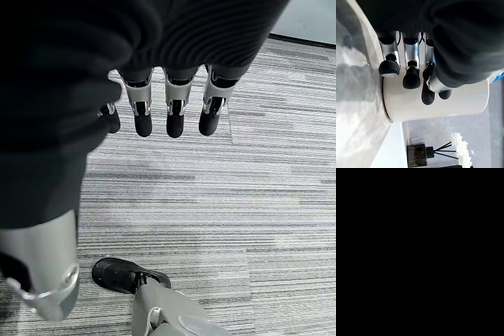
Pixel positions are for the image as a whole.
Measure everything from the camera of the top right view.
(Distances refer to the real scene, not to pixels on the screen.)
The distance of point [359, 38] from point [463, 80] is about 4.0 inches.
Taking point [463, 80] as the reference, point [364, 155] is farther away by 1.2 inches.
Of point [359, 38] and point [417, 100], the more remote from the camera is point [417, 100].
